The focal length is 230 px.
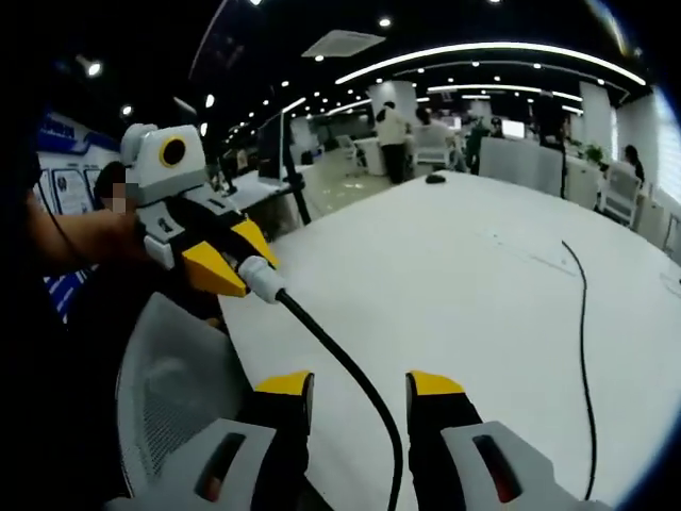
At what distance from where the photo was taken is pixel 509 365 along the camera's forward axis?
0.746 feet

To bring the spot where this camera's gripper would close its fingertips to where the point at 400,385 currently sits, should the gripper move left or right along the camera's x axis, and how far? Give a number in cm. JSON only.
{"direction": "right", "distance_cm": 5.9}

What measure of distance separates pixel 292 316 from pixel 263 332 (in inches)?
2.38

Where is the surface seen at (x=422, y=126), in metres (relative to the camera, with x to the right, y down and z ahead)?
(0.963, -1.851, 2.482)

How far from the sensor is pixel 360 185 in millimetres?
3906

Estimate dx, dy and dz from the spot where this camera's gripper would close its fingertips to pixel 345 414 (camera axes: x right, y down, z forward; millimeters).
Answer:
(-10, 118, 104)

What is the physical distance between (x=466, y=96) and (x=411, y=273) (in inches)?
254.39

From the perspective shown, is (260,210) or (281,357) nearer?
(281,357)

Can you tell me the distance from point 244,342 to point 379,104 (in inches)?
255.62

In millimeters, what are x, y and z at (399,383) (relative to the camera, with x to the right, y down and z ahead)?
(62, 150, 253)

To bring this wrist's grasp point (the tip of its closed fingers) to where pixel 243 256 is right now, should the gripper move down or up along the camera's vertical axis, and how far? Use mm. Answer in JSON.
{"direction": "up", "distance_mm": 68}

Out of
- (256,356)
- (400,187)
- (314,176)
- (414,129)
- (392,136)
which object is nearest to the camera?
(256,356)

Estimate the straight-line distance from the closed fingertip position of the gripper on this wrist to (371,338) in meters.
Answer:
0.20

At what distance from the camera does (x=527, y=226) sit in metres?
0.50

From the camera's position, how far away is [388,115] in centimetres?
293.8

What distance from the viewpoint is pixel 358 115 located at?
5087 mm

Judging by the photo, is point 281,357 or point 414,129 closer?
point 281,357

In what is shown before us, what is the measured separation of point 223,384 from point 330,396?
0.16 m

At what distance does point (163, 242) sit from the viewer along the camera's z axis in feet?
0.38

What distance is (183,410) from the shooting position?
0.16 m

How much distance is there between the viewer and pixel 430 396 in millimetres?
76

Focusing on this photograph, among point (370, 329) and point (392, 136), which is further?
point (392, 136)

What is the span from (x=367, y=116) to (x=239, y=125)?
341.3 centimetres

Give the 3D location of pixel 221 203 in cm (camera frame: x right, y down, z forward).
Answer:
(-11.4, -5.4, 17.1)

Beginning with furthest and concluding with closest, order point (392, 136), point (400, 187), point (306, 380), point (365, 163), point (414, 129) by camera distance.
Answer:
point (365, 163) → point (392, 136) → point (414, 129) → point (400, 187) → point (306, 380)

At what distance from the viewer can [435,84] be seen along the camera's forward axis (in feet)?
14.40

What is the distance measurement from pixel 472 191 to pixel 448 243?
0.46 m
